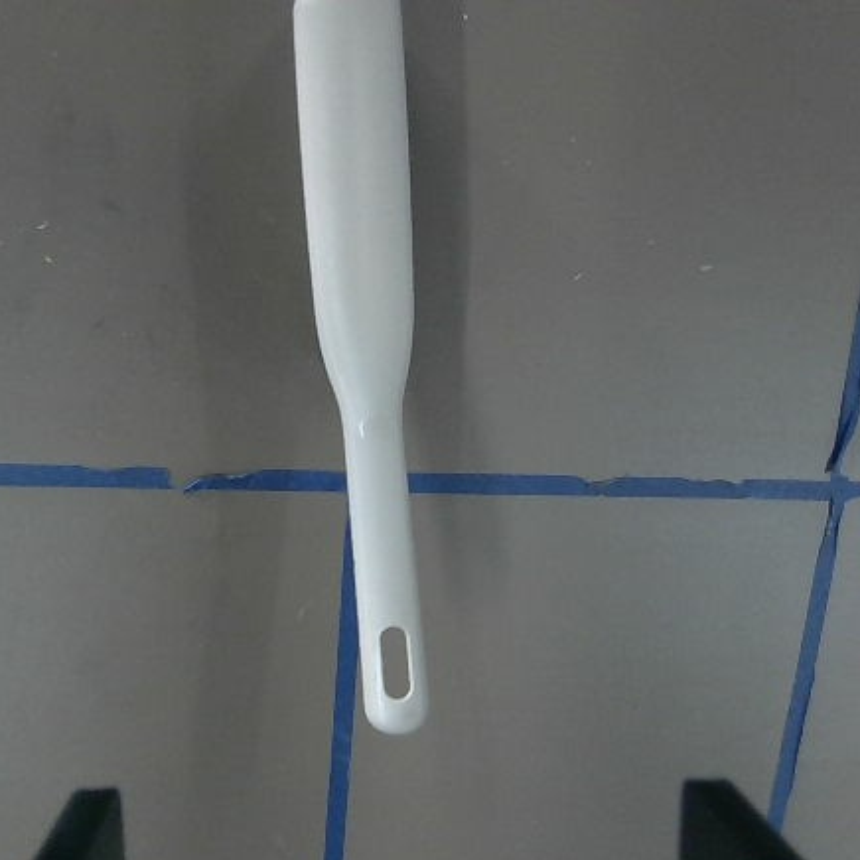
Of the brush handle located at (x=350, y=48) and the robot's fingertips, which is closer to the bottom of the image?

the robot's fingertips

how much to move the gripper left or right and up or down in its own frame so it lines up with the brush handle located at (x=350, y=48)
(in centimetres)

0.6 centimetres to the left; 18.9 centimetres up

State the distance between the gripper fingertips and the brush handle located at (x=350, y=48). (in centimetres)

26.0 centimetres

